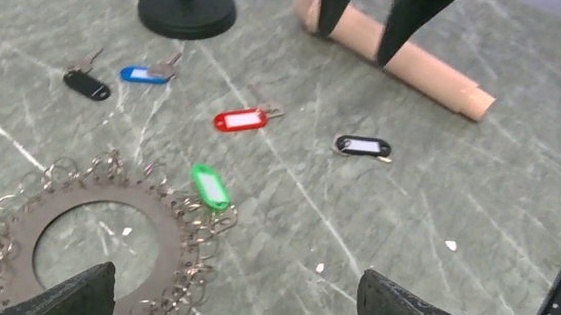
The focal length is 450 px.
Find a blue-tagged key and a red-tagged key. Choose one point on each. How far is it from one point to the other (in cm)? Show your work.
Blue-tagged key: at (134, 73), depth ≈ 43.1 cm
Red-tagged key: at (243, 119), depth ≈ 40.2 cm
Offset in the image plane ≈ 11.9 cm
Depth offset = 43.1 − 40.2 = 2.9 cm
Total distance = √(offset in the image plane² + depth offset²) = √(11.9² + 2.9²) = 12.2 cm
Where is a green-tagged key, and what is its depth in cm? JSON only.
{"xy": [207, 179], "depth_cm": 35.3}
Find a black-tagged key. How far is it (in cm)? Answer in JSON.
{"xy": [79, 80], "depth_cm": 41.7}
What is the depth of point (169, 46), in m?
0.47
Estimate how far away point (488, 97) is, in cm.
41.3
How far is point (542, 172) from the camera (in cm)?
39.4
